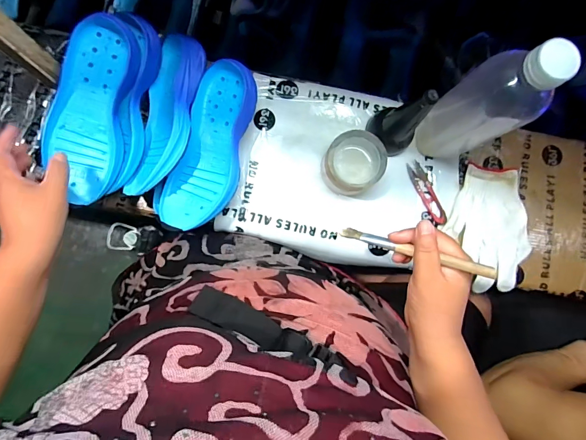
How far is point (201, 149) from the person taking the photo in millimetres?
485

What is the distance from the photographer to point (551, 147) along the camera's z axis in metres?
0.576

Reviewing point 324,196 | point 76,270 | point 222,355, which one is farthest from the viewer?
point 76,270

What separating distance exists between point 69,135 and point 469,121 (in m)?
0.496

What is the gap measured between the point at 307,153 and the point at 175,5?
1.148 feet

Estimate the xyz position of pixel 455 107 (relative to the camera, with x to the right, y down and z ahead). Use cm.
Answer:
(20.4, -14.1, 44.9)

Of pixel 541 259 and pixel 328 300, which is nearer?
pixel 328 300

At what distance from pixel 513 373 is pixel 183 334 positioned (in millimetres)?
481

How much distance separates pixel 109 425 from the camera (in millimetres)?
187

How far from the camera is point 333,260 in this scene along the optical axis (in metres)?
0.541

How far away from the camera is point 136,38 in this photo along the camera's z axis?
0.446 m

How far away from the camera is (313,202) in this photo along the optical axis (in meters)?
0.523

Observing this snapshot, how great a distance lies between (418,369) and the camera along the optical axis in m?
0.358

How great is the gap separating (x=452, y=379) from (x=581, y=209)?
0.418 m

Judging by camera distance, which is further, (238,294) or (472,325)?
(472,325)

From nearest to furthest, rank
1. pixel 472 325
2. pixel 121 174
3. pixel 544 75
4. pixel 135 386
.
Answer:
pixel 135 386
pixel 544 75
pixel 121 174
pixel 472 325

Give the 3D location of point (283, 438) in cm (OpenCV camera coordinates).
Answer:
(-0.5, 12.2, 20.0)

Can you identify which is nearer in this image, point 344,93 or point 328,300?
point 328,300

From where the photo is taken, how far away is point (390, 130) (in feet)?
1.640

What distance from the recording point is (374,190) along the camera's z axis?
54.2 centimetres

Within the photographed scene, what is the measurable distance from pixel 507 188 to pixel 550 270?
5.73 inches

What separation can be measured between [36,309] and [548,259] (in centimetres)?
69.6

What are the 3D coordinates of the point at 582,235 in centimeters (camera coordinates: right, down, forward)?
(46.0, 2.5, 56.9)
